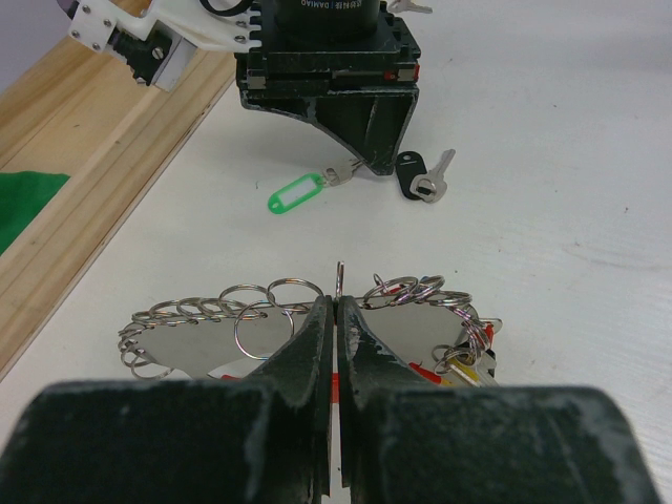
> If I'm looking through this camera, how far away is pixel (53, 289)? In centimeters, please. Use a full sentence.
Pixel (53, 289) appears at a camera distance of 31.6 centimeters.
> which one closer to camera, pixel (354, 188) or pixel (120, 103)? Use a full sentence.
Of pixel (354, 188) and pixel (120, 103), the one in front from the camera's view is pixel (354, 188).
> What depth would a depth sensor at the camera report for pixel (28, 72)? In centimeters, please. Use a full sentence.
Pixel (28, 72) is at a depth of 46.4 centimeters.
